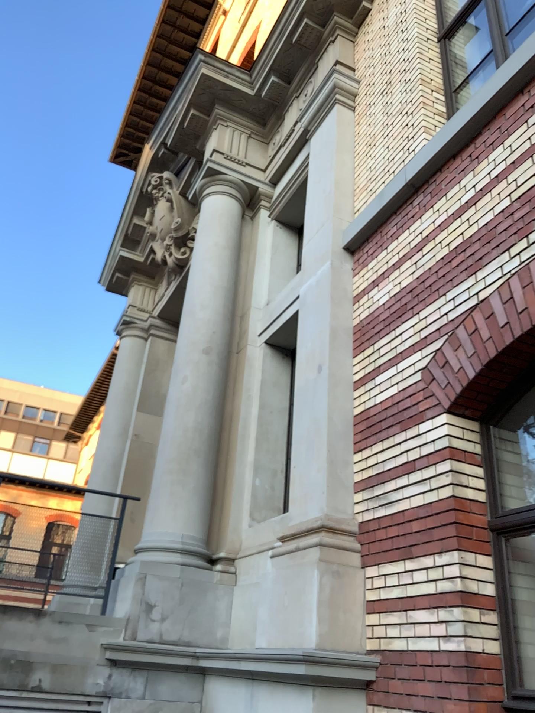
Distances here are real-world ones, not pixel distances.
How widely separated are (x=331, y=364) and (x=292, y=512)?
1196 mm

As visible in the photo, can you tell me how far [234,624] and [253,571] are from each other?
449 millimetres

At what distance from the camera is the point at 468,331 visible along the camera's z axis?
355 cm

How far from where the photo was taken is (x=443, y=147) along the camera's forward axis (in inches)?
165

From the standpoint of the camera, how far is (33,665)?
431cm

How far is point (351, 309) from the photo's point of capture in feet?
16.4

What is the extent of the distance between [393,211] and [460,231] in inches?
40.4

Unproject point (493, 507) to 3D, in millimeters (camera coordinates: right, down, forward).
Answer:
(1263, 879, 3314)

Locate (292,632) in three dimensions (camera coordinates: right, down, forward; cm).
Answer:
(16, 173, 364)

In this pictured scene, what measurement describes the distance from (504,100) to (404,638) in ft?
11.0

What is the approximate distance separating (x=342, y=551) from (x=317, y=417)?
1.09 metres

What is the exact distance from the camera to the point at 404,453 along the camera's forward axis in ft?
12.6

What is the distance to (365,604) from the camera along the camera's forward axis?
12.2 ft

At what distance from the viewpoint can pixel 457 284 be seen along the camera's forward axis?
3.76 meters

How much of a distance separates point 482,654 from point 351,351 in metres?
2.42

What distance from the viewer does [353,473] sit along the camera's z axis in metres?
4.27

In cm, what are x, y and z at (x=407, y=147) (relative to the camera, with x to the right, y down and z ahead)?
(115, -166, 489)

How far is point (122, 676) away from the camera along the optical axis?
4.55 meters
